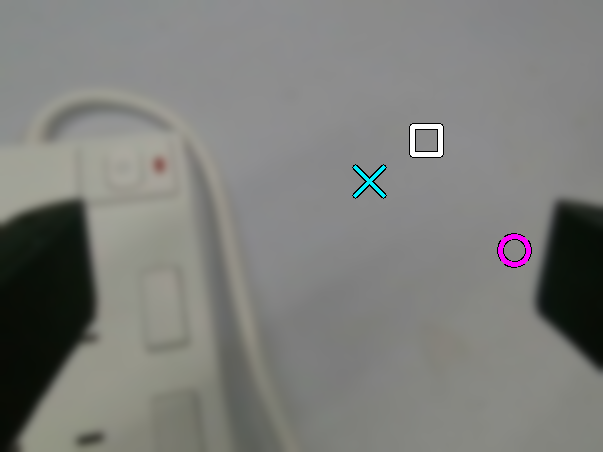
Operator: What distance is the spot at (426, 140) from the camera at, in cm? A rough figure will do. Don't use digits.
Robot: twenty-six centimetres
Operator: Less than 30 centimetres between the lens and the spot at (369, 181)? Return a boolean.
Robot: true
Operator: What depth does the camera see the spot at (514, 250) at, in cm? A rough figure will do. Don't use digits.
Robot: twenty-three centimetres
